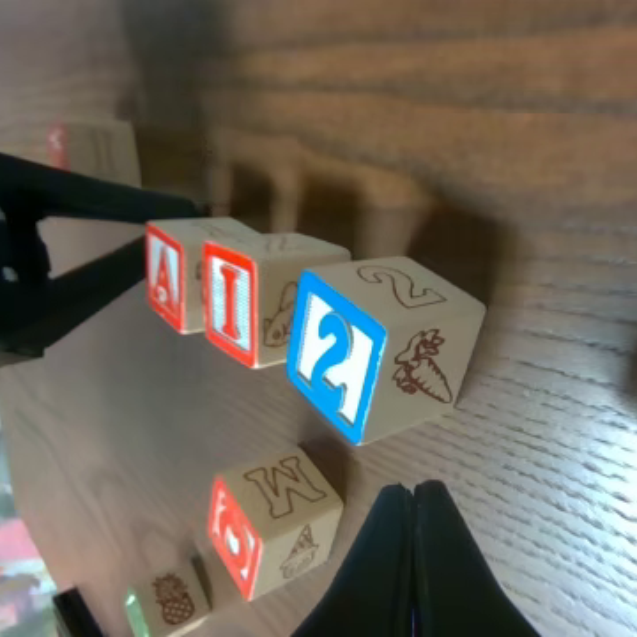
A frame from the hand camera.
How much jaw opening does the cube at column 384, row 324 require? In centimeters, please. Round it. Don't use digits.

four centimetres

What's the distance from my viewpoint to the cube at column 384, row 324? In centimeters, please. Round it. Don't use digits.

eleven centimetres

